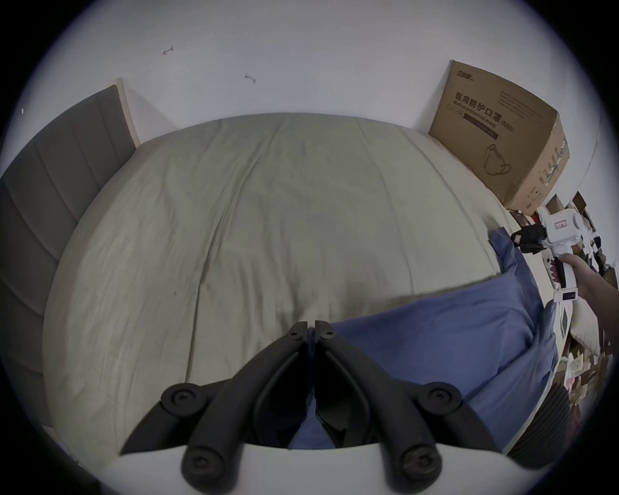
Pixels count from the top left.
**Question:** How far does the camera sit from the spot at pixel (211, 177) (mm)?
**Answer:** Depth: 320 mm.

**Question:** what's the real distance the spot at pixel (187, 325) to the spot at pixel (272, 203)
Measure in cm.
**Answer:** About 21 cm, straight-line.

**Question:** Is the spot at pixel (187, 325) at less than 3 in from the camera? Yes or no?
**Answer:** No

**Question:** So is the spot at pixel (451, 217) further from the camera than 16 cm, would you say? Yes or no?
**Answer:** Yes

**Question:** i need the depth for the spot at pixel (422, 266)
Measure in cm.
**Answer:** It's 23 cm away.

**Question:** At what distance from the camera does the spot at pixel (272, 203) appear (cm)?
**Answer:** Close to 28 cm.

